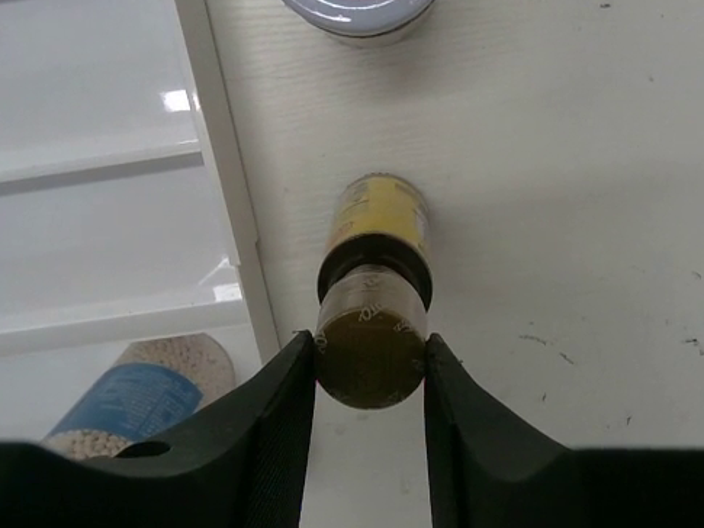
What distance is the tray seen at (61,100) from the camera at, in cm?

26.6

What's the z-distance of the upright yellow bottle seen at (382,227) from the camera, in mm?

179

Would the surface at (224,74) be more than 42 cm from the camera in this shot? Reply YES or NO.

NO

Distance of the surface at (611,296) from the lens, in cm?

28.2

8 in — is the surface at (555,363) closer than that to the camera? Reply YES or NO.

NO

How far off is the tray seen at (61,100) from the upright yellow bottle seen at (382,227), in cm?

17.5

